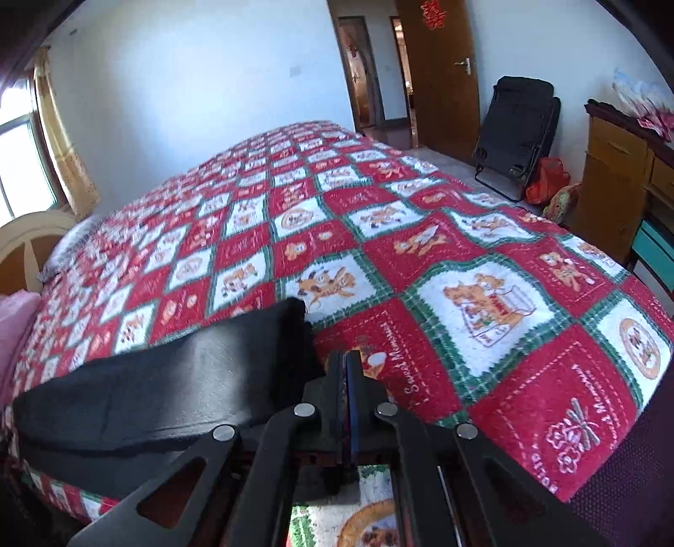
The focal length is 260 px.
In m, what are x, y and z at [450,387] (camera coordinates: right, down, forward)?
(0.054, 0.048, 0.112)

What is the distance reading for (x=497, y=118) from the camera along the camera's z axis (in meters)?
1.308

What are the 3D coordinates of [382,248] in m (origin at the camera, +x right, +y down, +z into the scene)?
(0.042, -0.040, 0.248)

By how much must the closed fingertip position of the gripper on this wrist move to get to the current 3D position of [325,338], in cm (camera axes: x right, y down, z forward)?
(-1.1, -0.3, 4.8)

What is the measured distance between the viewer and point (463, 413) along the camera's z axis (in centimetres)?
10.0

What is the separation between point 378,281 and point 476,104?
228.5 centimetres

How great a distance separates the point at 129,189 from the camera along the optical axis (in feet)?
5.855

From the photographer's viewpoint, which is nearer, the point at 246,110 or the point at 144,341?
the point at 144,341

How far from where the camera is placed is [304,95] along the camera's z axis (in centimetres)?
183.2

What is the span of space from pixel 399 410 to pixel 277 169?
691 millimetres

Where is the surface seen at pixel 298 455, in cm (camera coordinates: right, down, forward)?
(-1.2, 4.8, 6.4)

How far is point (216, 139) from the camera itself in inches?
73.32

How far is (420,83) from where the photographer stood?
1.984 m

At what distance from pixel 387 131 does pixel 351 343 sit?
4.355 m

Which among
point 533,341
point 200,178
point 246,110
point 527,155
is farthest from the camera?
point 246,110

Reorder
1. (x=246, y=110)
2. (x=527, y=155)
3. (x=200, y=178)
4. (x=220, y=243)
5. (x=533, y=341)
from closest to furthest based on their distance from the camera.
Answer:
(x=533, y=341) < (x=220, y=243) < (x=200, y=178) < (x=527, y=155) < (x=246, y=110)

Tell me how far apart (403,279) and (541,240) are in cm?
15.7

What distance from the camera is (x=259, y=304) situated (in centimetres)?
24.1

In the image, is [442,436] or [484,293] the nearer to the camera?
[442,436]

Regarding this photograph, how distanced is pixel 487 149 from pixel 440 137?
2.910 ft

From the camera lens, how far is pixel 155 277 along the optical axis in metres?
0.378

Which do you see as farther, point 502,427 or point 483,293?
point 483,293

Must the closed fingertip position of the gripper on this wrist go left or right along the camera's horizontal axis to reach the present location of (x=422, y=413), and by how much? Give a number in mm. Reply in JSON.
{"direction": "right", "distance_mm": 38}

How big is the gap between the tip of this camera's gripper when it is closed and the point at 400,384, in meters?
0.033

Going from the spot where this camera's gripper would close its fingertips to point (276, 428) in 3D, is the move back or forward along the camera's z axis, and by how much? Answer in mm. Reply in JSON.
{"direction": "back", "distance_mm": 62}

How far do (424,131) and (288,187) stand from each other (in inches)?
104.99

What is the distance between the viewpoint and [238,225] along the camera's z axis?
17.39 inches
